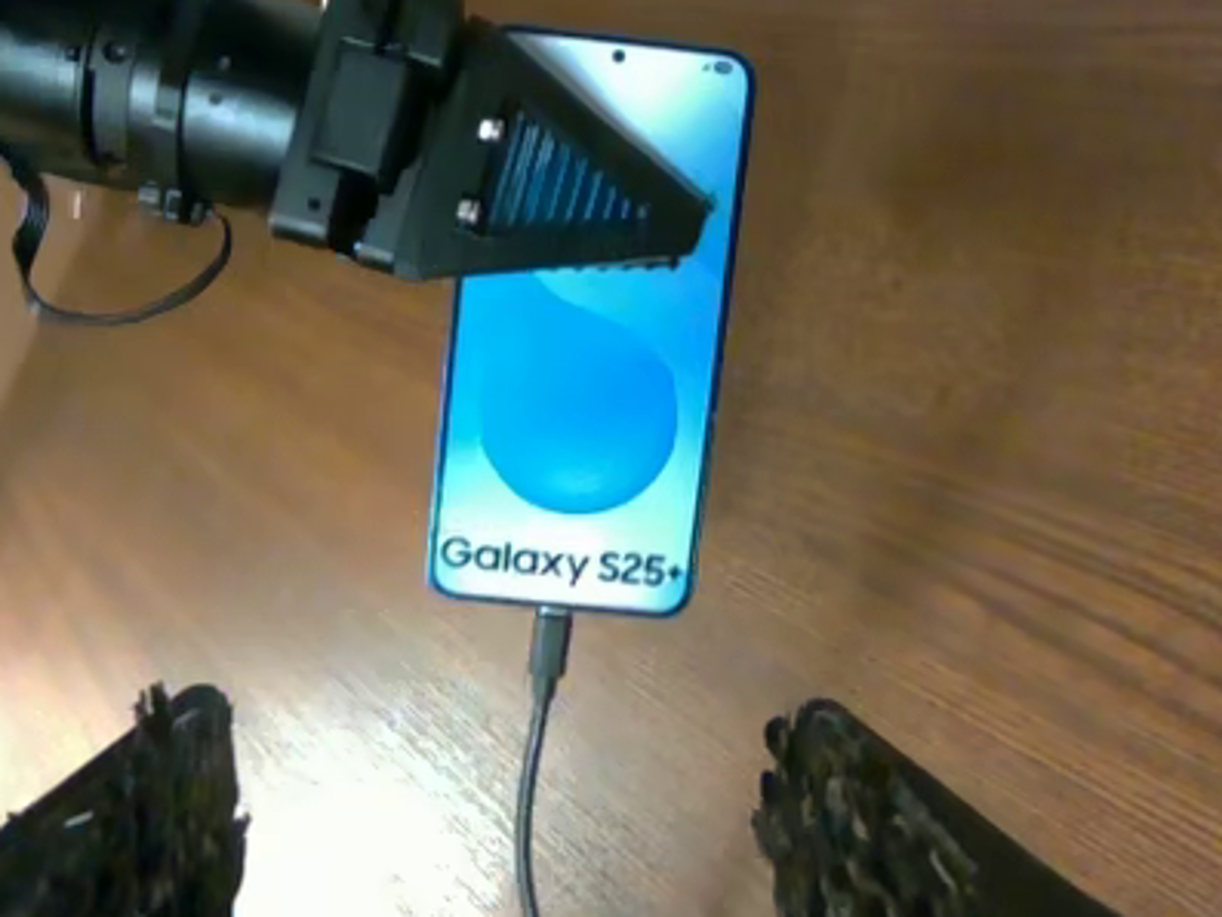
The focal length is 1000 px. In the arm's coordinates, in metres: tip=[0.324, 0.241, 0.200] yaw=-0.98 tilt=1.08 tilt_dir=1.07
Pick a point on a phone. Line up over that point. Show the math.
Phone: at (583, 358)
Going straight down, the gripper lands at: (1091, 827)
Offset right in the picture: about -0.081 m
Offset up in the picture: about 0.117 m
Picture right, in the arm's axes = (cos(yaw), sin(yaw)) = (cos(-0.98), sin(-0.98)) = (0.557, -0.830)
Picture up, in the arm's axes = (-sin(yaw), cos(yaw)) = (0.830, 0.557)
Move = offset right * picture right + offset up * picture up = -0.081 * (0.557, -0.830) + 0.117 * (0.830, 0.557) = (0.052, 0.132) m
Goal = tip + move = (0.324, 0.241) + (0.052, 0.132) = (0.376, 0.373) m
Length of the move = sqrt(0.052^2 + 0.132^2) = 0.142 m
Already lined up (within 0.02 m)? 0.142 >= 0.02, so no
